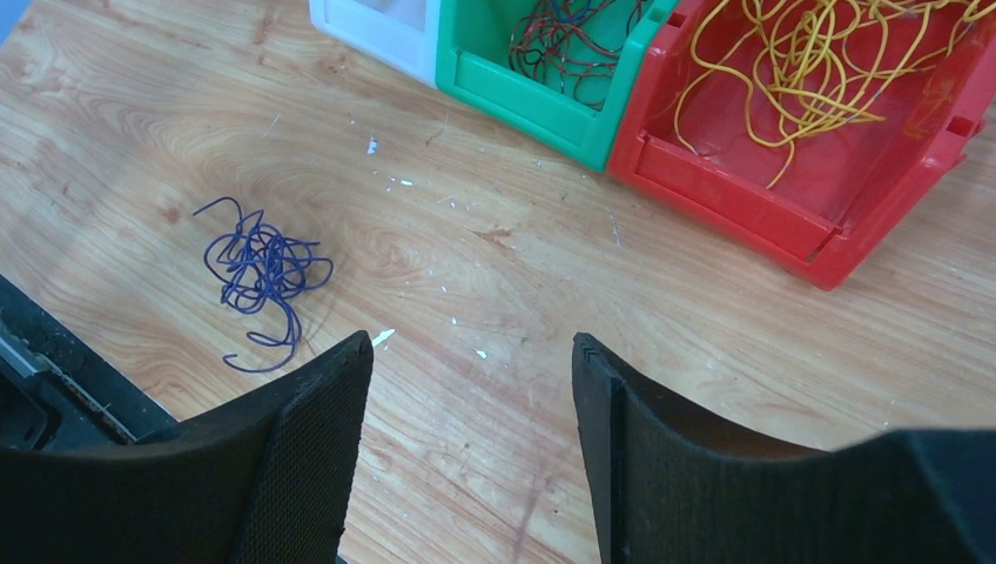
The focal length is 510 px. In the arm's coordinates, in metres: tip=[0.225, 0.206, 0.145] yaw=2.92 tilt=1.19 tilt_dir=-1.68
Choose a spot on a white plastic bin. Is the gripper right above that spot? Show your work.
White plastic bin: pixel (389, 28)
Where the gripper would land: (550, 388)
Error right in the picture: about -0.086 m
Error up in the picture: about 0.219 m
Picture right, in the arm's axes = (cos(yaw), sin(yaw)) = (cos(2.92), sin(2.92)) = (-0.976, 0.220)
Picture up, in the arm's axes = (-sin(yaw), cos(yaw)) = (-0.220, -0.976)
Move = error right * picture right + error up * picture up = -0.086 * (-0.976, 0.220) + 0.219 * (-0.220, -0.976) = (0.036, -0.233) m
Target = tip + move = (0.225, 0.206) + (0.036, -0.233) = (0.261, -0.027) m
Distance to move = sqrt(0.036^2 + (-0.233)^2) = 0.236 m
Lined up (within 0.02 m)? 0.236 >= 0.02, so no
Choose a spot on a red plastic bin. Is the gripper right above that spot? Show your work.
Red plastic bin: pixel (852, 158)
Where the gripper would land: (550, 388)
Error right in the picture: about 0.162 m
Error up in the picture: about 0.111 m
Picture right, in the arm's axes = (cos(yaw), sin(yaw)) = (cos(2.92), sin(2.92)) = (-0.976, 0.220)
Picture up, in the arm's axes = (-sin(yaw), cos(yaw)) = (-0.220, -0.976)
Move = error right * picture right + error up * picture up = 0.162 * (-0.976, 0.220) + 0.111 * (-0.220, -0.976) = (-0.183, -0.073) m
Target = tip + move = (0.225, 0.206) + (-0.183, -0.073) = (0.042, 0.133) m
Distance to move = sqrt((-0.183)^2 + (-0.073)^2) = 0.197 m
Lined up (within 0.02 m)? 0.197 >= 0.02, so no
